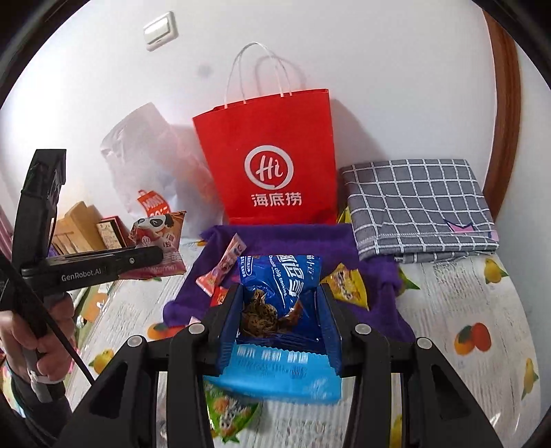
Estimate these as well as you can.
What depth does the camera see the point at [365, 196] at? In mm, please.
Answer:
around 382 mm
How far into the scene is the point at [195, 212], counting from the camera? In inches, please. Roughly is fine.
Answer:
around 17 in
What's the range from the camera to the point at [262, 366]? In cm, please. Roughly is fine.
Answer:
around 19 cm
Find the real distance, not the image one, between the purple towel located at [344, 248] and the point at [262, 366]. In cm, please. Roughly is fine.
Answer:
around 25 cm
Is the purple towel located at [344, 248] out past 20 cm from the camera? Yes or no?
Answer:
yes
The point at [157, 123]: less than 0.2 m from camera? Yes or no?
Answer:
no
